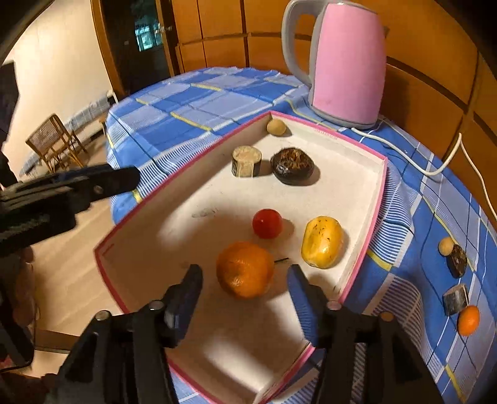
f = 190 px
Is more or less of the pink-rimmed white tray located at x=364, y=244 found on the photo's left half than on its right half?
Less.
Rejecting the object shown higher in the frame, which of the dark brown fruit located at x=292, y=166 or the yellow fruit located at x=323, y=242 would be chosen?
The yellow fruit.
Hit the pink-rimmed white tray located at x=364, y=244 from its left side, as seen in the image: would it move toward the picture's middle?
No.
